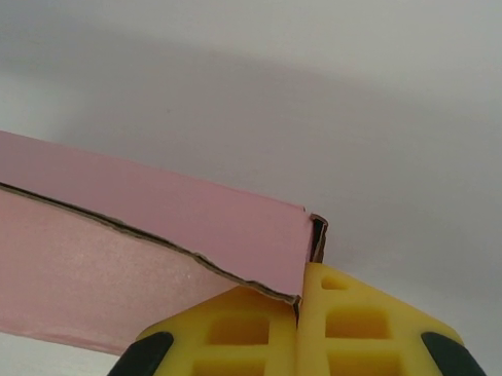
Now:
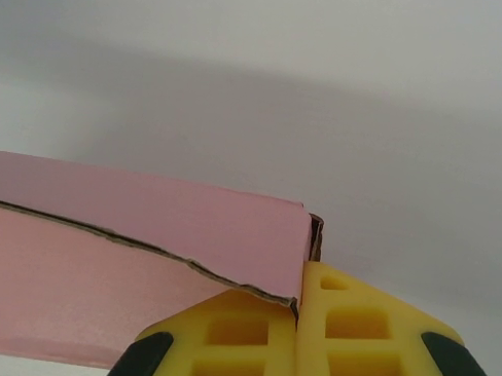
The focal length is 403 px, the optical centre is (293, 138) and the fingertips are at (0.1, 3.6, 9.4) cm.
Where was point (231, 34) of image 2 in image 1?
[218, 20]
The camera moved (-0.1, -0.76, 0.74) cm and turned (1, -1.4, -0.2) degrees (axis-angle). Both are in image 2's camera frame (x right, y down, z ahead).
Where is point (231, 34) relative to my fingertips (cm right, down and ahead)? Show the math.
In image 1: (218, 20)
Lens distortion: small
Without the rotation = (218, 20) rotated by (-1, 1.4, 0.2) degrees = (229, 28)
Parallax in y = 28 − 34 = -6 px, too small to triangulate
Depth by eye ≈ 23.3 cm
Right of the camera = (x − centre x) × depth / focal length = (231 − 293) × 23.3 / 403 = -3.6 cm
Down from the camera = (y − centre y) × depth / focal length = (34 − 138) × 23.3 / 403 = -6.0 cm
From the fingertips = (right, down, depth) − fingertips = (-3.6, -6.0, 23.3) − (0.1, 3.6, 9.4) = (-3.7, -9.6, 13.9) cm
Between the fingers? no
